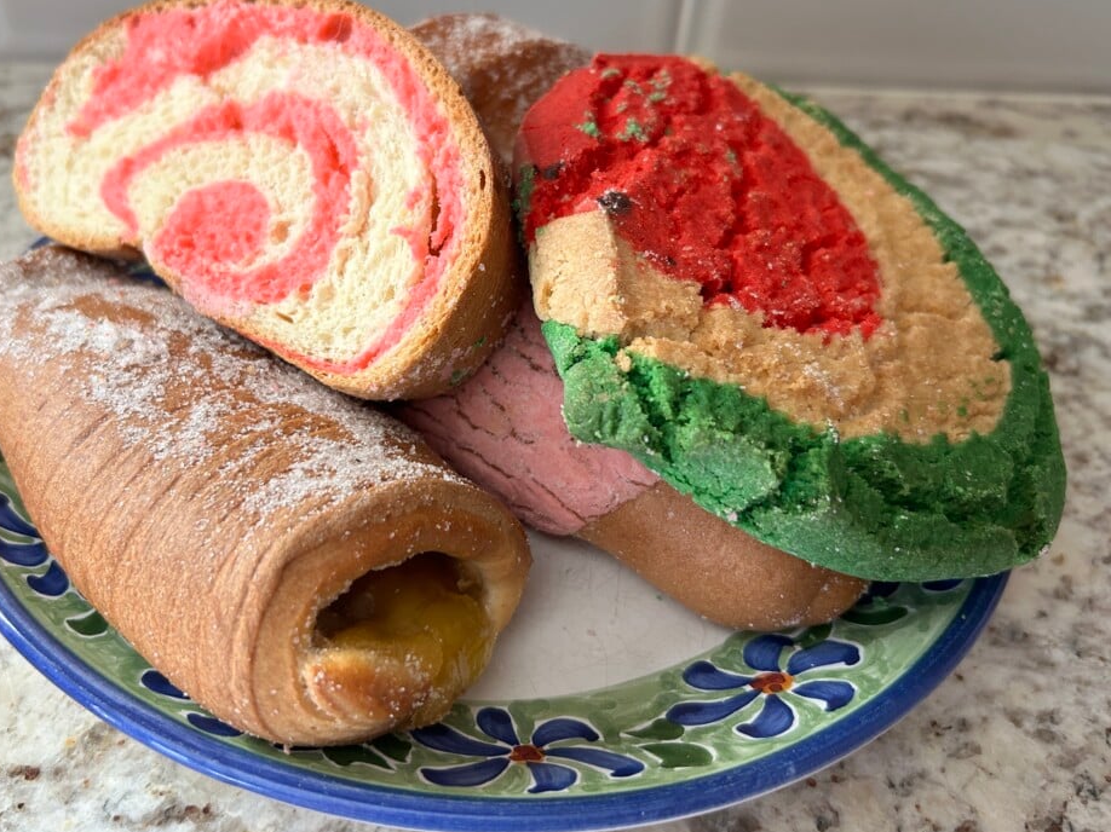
Estimate the distance that separates the filled pastry roll at <235, 504> and the watermelon-shaped concha at <784, 323>. No need to be exact.
Answer:
122 mm
Estimate the distance that separates the pink swirl bread slice at <286, 180> and the ceramic plate at <539, 705>. No need to be exact.
Answer:
135 mm
100 mm wide hole, the watermelon-shaped concha at <784, 323> pass or not
Write 1 for yes and 0 for no.
Answer:
1
What's the physical length of the watermelon-shaped concha at <784, 323>? No need to be exact.
Answer:
144 mm
